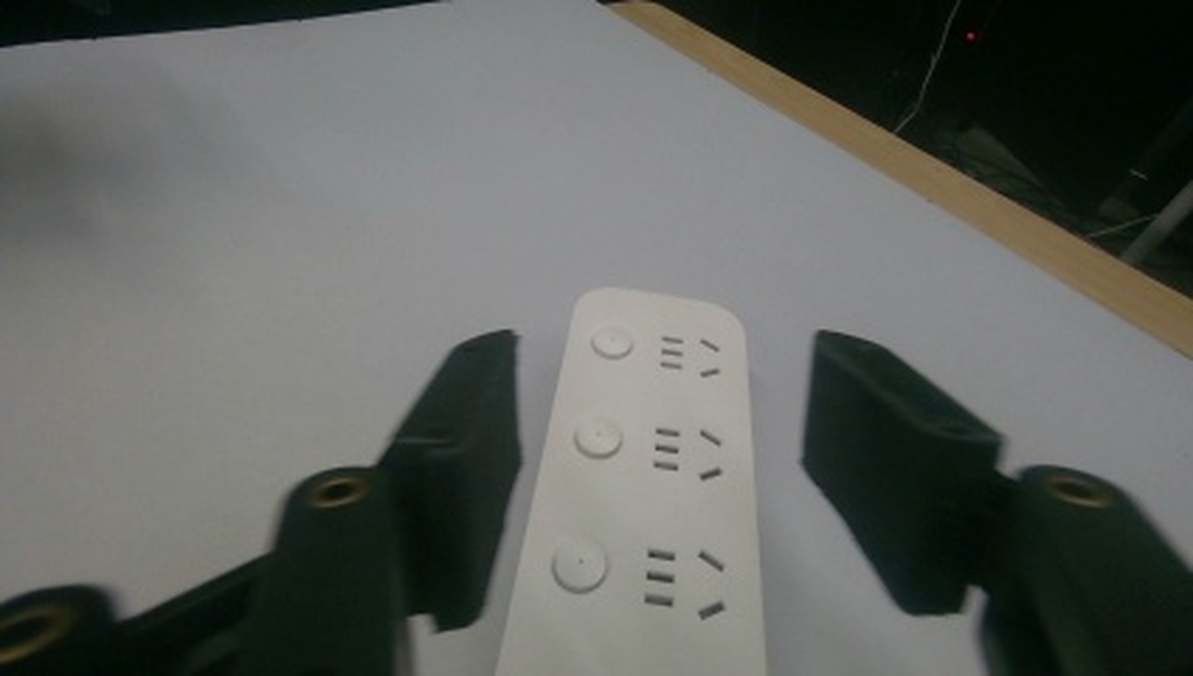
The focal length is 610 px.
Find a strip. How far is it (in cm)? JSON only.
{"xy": [640, 463], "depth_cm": 19.1}
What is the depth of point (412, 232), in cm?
31.0
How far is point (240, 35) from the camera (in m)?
0.445
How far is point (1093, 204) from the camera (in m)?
1.573
